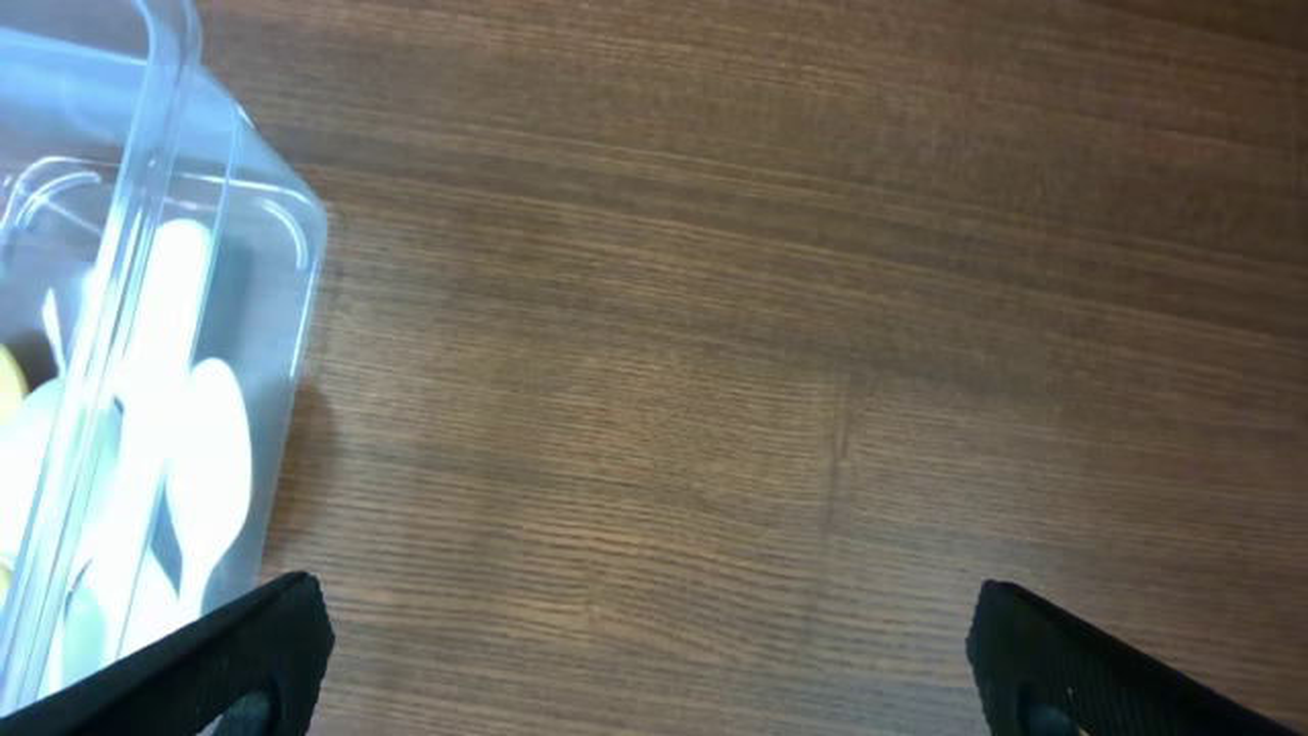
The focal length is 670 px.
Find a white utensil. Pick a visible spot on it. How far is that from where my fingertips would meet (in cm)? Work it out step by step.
Where the fingertips would meet: at (646, 609), depth ≈ 9.5 cm
White utensil: at (211, 467), depth ≈ 19.8 cm
Forward = object depth - fingertip depth = 19.8 - 9.5 = 10.3 cm
Right of the fingertips ≈ -13.1 cm
Down from the fingertips ≈ -0.4 cm
Total distance = √(forward² + right² + down²) = √(10.3² + (-13.1)² + (-0.4)²) = 16.7 cm
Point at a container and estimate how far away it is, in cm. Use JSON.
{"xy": [97, 187], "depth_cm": 22.7}
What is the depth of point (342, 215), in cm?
23.2
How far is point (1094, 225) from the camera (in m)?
0.25
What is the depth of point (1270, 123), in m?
0.26
